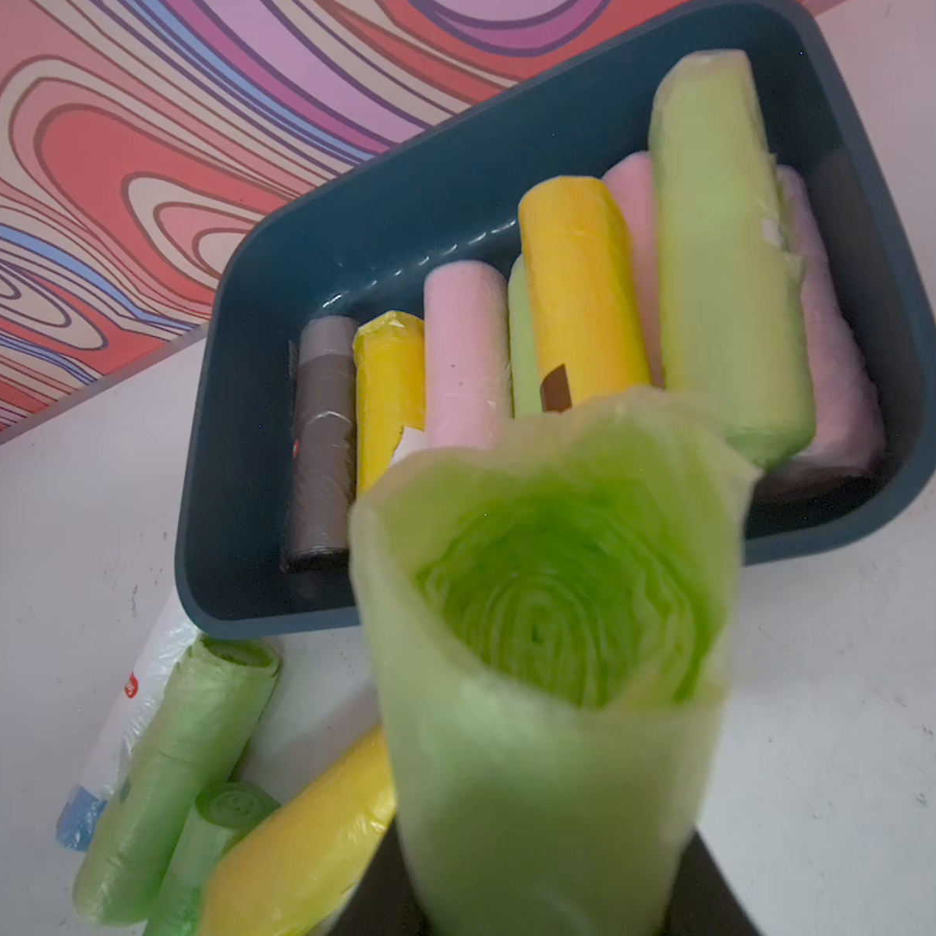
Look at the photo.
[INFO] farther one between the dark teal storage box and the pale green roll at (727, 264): dark teal storage box
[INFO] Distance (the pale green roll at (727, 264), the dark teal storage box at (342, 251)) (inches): 10.8
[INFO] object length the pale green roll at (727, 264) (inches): 5.9
